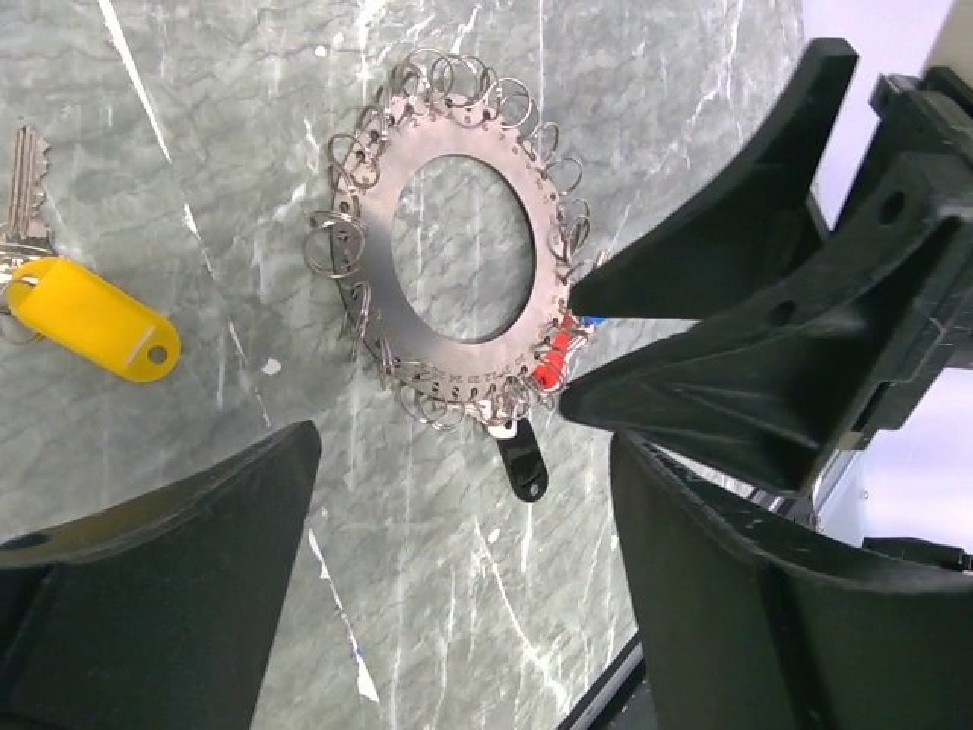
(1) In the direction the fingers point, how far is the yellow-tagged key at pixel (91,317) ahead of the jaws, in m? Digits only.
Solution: 0.040
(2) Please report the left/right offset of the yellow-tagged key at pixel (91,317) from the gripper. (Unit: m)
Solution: left: 0.111
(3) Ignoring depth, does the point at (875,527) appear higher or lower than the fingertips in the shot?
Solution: lower
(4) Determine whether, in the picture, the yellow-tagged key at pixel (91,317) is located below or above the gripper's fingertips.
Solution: above
